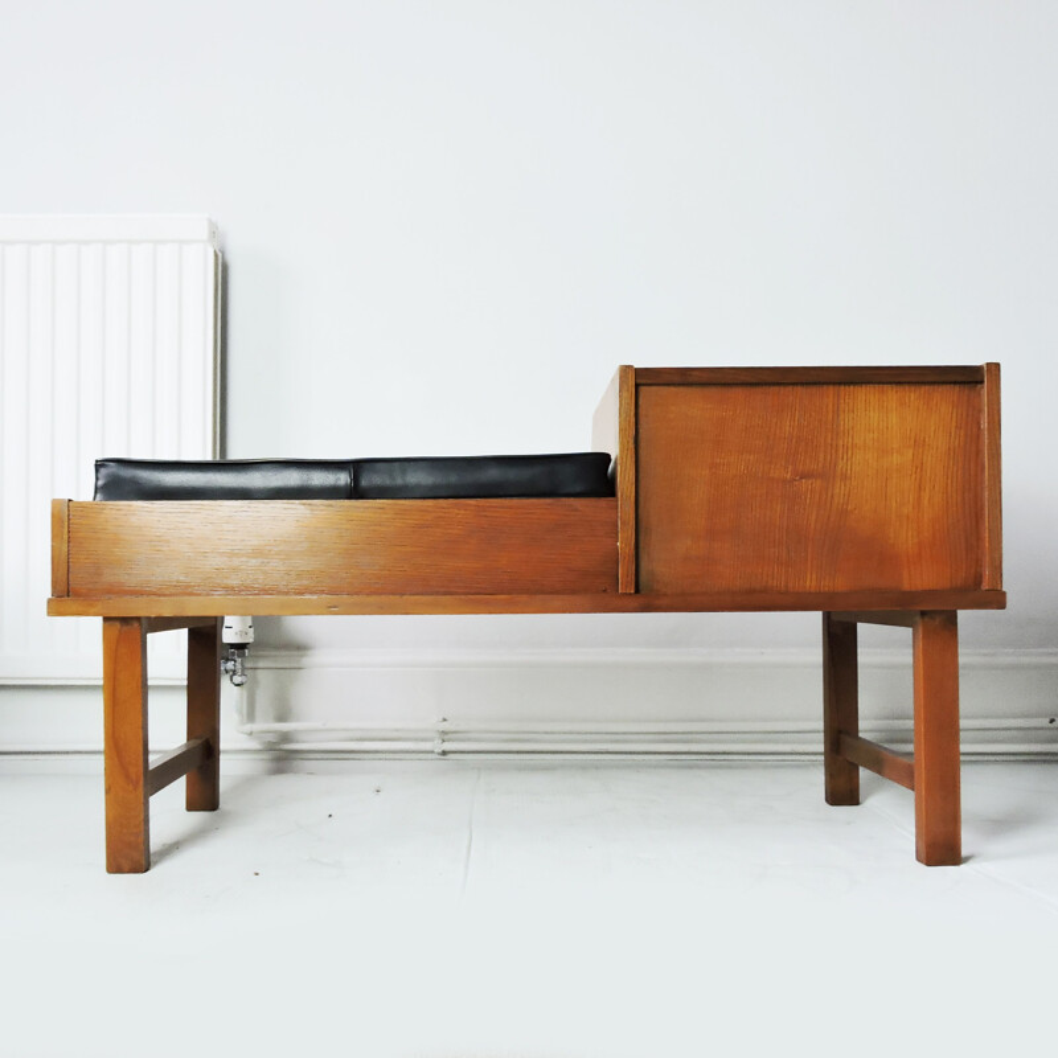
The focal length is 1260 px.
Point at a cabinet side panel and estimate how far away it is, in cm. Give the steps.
Position in the image: (810, 487)
Edges: (638, 489), (981, 487)
Size in the image = √((981 - 638)² + (489 - 487)²) = 343 px
Real size ≈ 38.0 cm
Distance = focal length × real size / size in the image = 1260 × 38.0 / 343 = 139.6 cm
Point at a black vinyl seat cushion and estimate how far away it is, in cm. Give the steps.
Position in the image: (357, 476)
Edges: (95, 480), (607, 476)
Size in the image = √((607 - 95)² + (480 - 476)²) = 512 px
Real size ≈ 57.1 cm
Distance = focal length × real size / size in the image = 1260 × 57.1 / 512 = 140.5 cm
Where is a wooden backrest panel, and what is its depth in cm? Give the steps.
Position in the image: (343, 546)
Edges: (69, 550), (612, 546)
Size in the image = √((612 - 69)² + (550 - 546)²) = 543 px
Real size ≈ 59.9 cm
Distance = focal length × real size / size in the image = 1260 × 59.9 / 543 = 139.0 cm
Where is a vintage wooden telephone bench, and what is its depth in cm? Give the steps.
Position in the image: (577, 542)
Edges: (54, 595), (993, 516)
Size in the image = √((993 - 54)² + (595 - 516)²) = 942 px
Real size ≈ 104.2 cm
Distance = focal length × real size / size in the image = 1260 × 104.2 / 942 = 139.4 cm
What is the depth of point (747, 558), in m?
1.394
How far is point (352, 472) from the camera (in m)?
1.410
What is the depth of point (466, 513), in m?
1.394
